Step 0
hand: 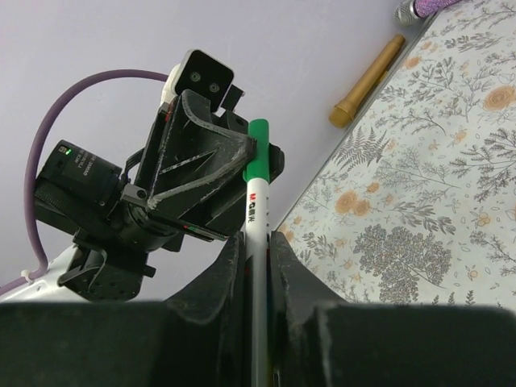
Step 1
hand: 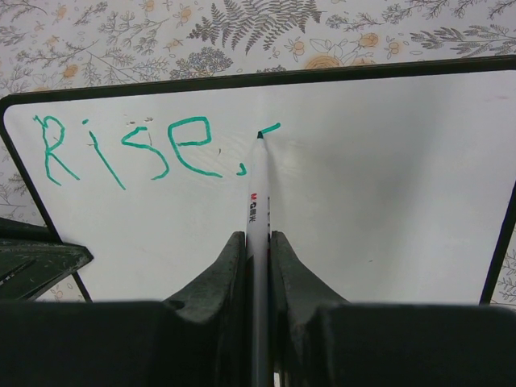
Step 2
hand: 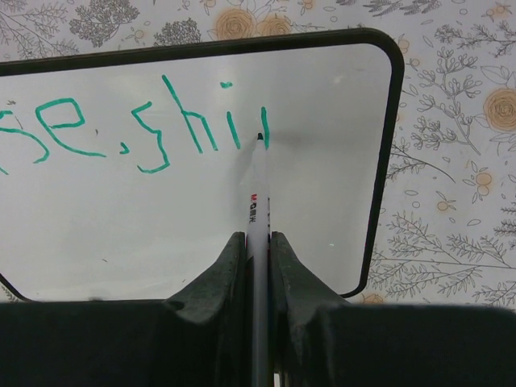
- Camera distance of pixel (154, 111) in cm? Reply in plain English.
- Along the camera's viewing axis, pixel (154, 111) is 18.0 cm out.
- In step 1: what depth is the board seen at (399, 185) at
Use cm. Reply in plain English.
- The range from the camera to the board seen at (399, 185) is 19.2 cm.
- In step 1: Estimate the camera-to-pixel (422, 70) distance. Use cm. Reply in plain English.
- Pixel (422, 70) appears at a camera distance of 16.2 cm.
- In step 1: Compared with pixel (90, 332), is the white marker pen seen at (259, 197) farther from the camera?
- yep
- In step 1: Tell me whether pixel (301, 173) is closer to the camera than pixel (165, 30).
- yep
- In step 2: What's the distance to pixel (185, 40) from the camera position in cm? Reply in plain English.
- The estimated depth of pixel (185, 40) from the camera is 34.8 cm.
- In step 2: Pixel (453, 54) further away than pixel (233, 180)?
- yep
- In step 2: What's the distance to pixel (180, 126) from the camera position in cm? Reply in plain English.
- Seen from the camera, pixel (180, 126) lies at a depth of 18.6 cm.
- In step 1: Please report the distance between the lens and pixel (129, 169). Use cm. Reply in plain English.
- Pixel (129, 169) sits 21.2 cm from the camera.
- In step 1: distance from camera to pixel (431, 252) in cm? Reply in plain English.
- The camera sees pixel (431, 252) at a depth of 21.0 cm.
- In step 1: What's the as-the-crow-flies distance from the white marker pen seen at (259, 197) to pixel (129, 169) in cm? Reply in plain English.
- The direct distance between the white marker pen seen at (259, 197) and pixel (129, 169) works out to 9.9 cm.
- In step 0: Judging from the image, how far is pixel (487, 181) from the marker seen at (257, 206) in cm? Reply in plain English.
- distance from pixel (487, 181) to the marker seen at (257, 206) is roughly 39.6 cm
